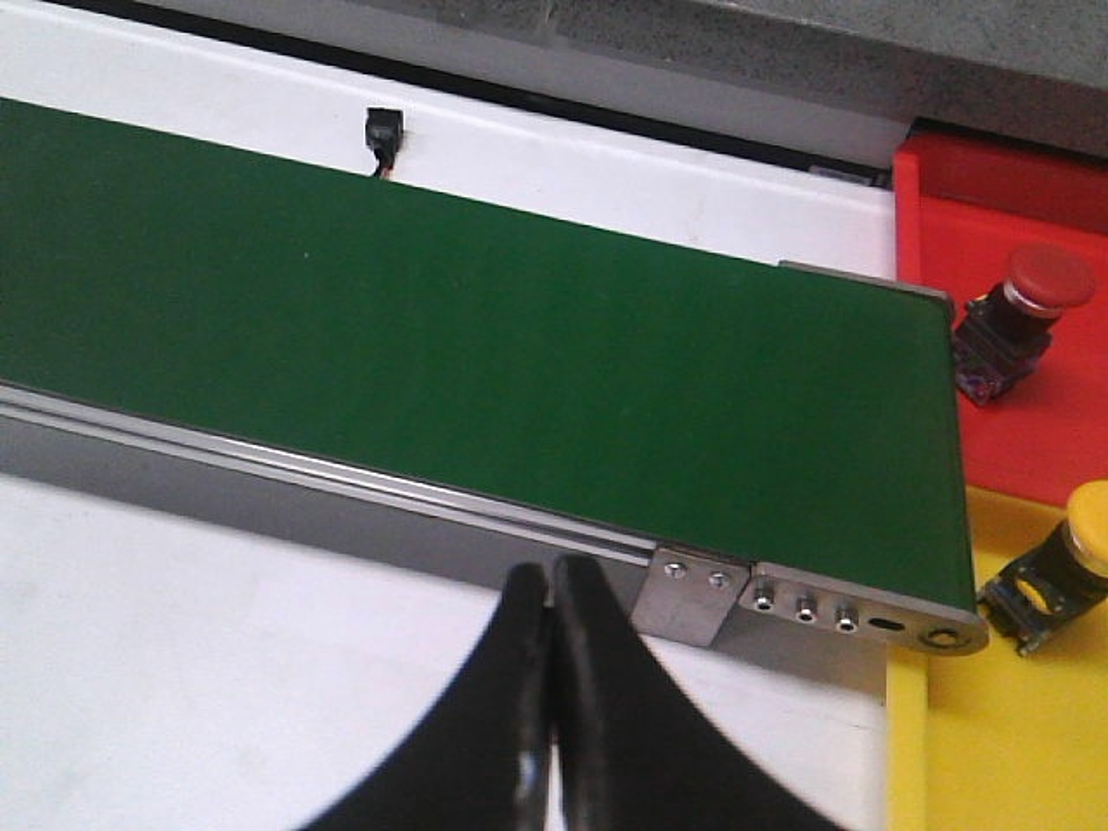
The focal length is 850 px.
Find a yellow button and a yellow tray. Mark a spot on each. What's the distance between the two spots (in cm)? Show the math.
Yellow button: at (1086, 509), depth ≈ 30.7 cm
Yellow tray: at (998, 734), depth ≈ 32.9 cm
Gap across the image ≈ 9.1 cm
Depth gap = 32.9 − 30.7 = 2.2 cm
Total distance = √(gap across the image² + depth gap²) = √(9.1² + 2.2²) = 9.4 cm
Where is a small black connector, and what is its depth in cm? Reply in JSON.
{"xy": [383, 122], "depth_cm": 50.7}
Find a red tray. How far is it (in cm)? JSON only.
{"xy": [975, 199], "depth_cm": 52.2}
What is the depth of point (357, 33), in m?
0.545
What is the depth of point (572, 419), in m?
0.320
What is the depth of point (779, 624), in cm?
34.8
